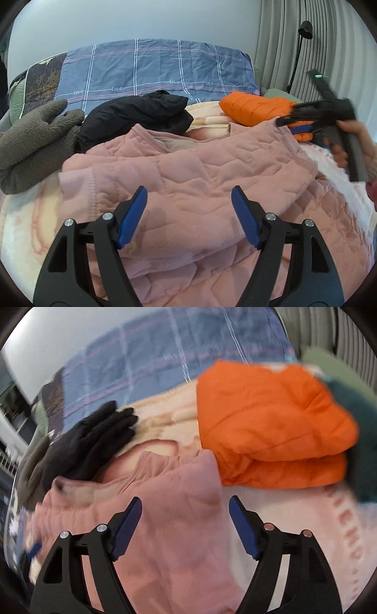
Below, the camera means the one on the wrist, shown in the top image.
For this image, is the camera closer to the black garment near [141, 111] or not, when compared with the orange puffer jacket near [254, 109]? (Y/N)
Answer: Y
Looking at this photo, what's the depth of the blue checked quilt near [153, 68]?
Answer: 0.822 metres
Which is the far one, the spot at [296, 225] or the spot at [135, 89]?
Answer: the spot at [135, 89]
What's the straight distance from the orange puffer jacket near [254, 109] over to the blue checked quilt near [153, 68]?
Answer: 0.723 metres
